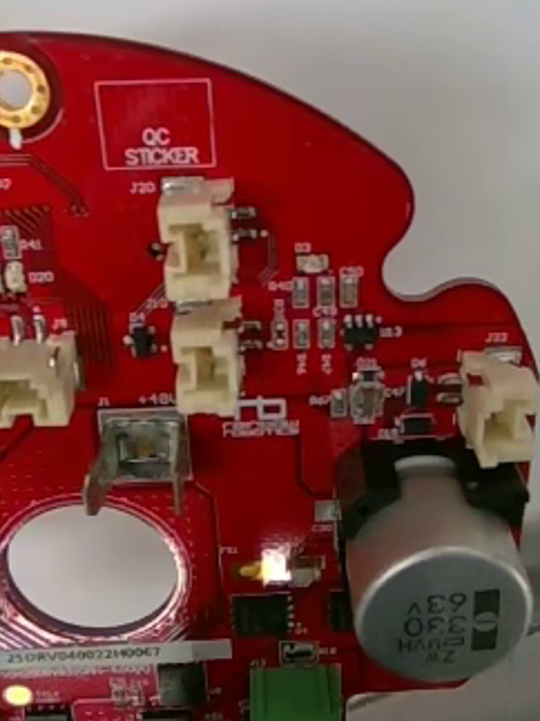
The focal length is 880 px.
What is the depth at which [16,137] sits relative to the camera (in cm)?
8.7

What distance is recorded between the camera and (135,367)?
99mm

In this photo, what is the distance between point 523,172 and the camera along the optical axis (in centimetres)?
12.6

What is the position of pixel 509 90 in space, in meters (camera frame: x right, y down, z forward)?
(0.034, -0.038, 0.121)

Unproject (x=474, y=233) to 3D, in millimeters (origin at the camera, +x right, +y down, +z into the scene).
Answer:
(30, -19, 130)

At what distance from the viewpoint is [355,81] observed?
118 mm

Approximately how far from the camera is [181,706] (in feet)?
0.393

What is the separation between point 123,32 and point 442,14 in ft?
0.138

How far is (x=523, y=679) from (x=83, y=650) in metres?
0.079

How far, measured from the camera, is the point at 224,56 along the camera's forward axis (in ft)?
0.376

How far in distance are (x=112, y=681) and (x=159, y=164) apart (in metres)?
0.070

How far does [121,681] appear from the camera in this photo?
11.8 cm

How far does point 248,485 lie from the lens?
10.6cm

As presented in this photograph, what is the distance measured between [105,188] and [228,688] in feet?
0.226

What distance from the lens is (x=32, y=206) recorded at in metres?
0.090

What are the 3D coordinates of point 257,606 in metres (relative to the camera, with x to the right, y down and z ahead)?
(-0.001, 0.031, 0.113)
